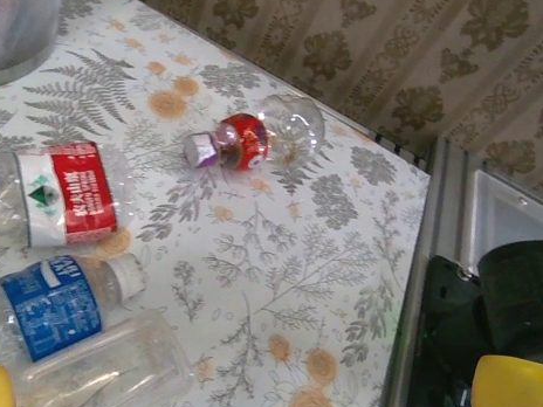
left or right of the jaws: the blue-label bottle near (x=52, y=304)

left

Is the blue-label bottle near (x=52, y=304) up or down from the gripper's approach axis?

down

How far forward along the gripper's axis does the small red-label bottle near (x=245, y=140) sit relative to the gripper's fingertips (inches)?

13.5

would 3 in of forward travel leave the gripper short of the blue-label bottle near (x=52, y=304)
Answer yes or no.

Yes

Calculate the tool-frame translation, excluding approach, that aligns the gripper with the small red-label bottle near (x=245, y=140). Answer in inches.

0.4 right, then 1.9 down

